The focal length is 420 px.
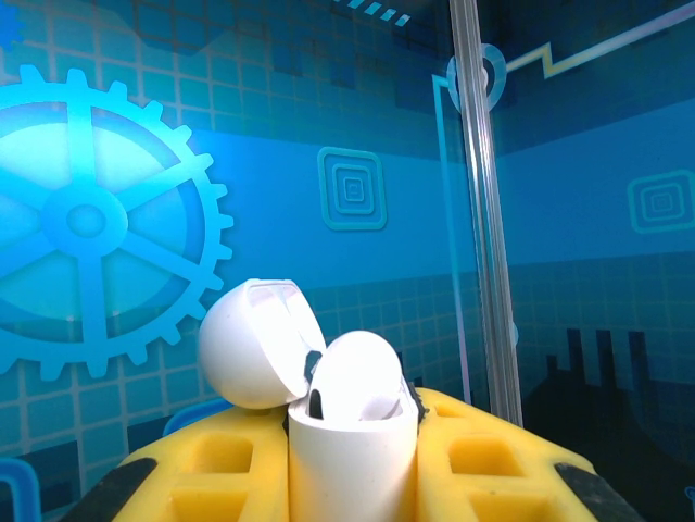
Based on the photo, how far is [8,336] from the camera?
13.92 inches

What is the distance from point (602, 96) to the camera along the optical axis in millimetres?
603

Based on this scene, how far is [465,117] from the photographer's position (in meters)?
0.747

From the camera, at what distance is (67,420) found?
14.69 inches

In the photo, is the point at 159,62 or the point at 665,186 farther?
the point at 665,186

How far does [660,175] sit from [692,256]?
11.1 centimetres

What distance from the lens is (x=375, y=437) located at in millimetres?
67

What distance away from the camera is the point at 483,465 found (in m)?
0.076

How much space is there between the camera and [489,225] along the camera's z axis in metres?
0.730

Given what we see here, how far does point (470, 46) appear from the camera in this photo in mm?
735

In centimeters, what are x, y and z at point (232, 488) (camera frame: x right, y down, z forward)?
(-1.7, 3.3, 6.1)

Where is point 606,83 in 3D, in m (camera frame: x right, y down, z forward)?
(0.371, -0.253, 0.598)

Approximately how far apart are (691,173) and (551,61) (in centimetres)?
26.6

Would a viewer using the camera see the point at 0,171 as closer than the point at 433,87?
Yes

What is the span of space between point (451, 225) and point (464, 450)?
26.22 inches

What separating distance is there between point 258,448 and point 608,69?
718 mm

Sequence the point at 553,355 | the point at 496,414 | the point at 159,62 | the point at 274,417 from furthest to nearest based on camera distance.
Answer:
the point at 496,414
the point at 553,355
the point at 159,62
the point at 274,417

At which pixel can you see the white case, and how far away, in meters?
(351, 446), 0.067 meters
